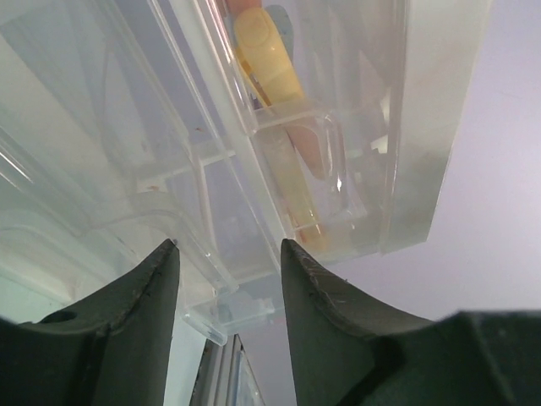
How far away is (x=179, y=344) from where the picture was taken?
0.35 meters

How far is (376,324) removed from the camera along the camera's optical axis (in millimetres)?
66

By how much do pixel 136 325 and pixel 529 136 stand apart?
0.59 metres

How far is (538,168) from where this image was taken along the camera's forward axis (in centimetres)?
52.2

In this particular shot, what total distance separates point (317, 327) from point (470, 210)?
0.54 metres

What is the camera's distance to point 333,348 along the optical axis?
70 mm

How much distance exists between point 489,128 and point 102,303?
568 mm

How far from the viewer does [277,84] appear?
14.5 centimetres

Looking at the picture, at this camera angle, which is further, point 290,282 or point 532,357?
point 290,282

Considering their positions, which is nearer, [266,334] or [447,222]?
[447,222]

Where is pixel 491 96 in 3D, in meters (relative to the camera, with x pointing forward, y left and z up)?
(0.514, -0.295, 0.144)

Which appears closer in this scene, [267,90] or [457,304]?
[267,90]

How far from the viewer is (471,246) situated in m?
0.56

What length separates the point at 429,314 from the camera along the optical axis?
23.09 inches

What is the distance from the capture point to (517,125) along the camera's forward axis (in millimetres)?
517

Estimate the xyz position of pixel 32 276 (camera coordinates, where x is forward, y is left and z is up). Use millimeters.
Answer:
(184, 129, -40)

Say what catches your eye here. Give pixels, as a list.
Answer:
- tray (89, 127)

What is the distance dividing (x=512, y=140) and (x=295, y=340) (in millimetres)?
532
